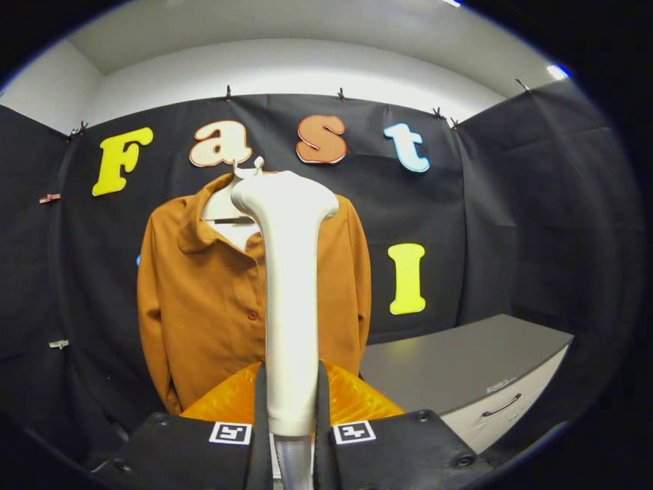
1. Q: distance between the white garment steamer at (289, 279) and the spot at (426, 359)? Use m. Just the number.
0.460
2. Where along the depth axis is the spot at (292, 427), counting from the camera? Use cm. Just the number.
8.9
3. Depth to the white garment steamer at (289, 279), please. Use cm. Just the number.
12.6
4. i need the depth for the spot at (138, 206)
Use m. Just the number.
0.683
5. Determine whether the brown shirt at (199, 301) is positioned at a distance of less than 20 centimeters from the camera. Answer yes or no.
no
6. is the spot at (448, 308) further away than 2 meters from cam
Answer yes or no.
no
